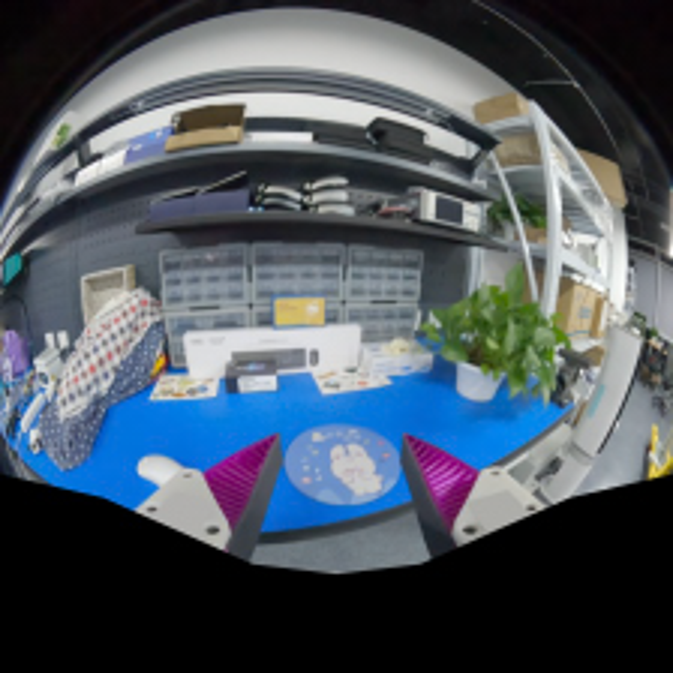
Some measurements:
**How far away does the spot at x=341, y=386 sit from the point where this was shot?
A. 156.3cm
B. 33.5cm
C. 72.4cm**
C.

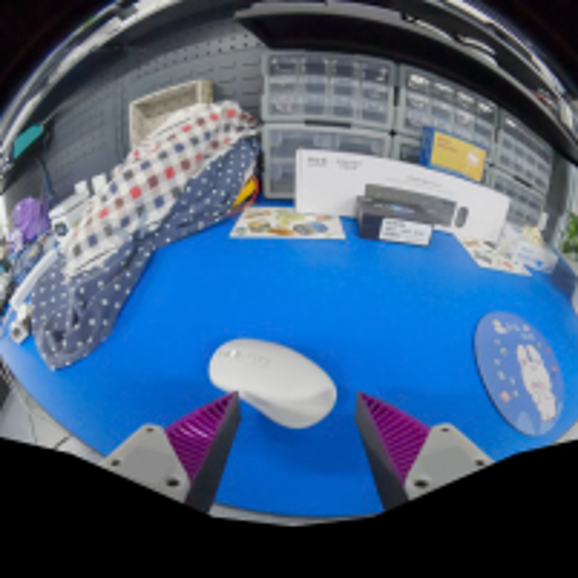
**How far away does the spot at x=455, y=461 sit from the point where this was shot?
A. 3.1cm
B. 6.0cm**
B.

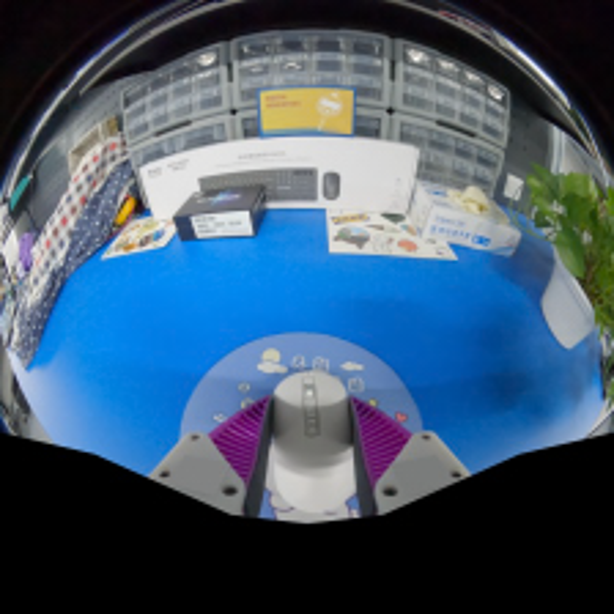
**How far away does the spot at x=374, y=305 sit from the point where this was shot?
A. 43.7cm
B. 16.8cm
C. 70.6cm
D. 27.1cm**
D.

